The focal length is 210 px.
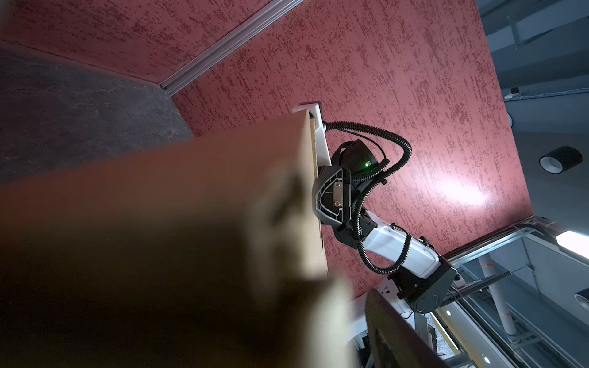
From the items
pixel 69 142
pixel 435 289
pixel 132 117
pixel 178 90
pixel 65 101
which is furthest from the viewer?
pixel 178 90

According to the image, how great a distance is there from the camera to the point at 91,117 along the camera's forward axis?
35.5 cm

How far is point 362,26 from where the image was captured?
0.644 metres

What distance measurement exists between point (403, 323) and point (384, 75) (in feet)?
2.490

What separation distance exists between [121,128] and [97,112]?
0.040 metres

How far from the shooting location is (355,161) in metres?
0.320

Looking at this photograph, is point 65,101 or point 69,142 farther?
point 65,101

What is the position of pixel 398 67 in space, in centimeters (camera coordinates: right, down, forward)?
(34.6, -35.1, 67.3)

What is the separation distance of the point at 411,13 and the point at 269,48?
0.449 meters

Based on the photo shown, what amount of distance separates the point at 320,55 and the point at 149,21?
0.456 m

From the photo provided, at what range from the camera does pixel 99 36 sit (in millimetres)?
380

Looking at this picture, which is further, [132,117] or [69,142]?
[132,117]

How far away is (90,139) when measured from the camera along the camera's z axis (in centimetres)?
33.5

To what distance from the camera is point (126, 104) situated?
1.464 feet

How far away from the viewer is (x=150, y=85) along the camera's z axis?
561mm

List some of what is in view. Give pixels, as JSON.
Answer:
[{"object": "box", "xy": [160, 238]}]

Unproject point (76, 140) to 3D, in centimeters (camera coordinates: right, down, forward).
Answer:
(-32.8, -6.0, 31.5)

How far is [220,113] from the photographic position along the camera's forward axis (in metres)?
0.705
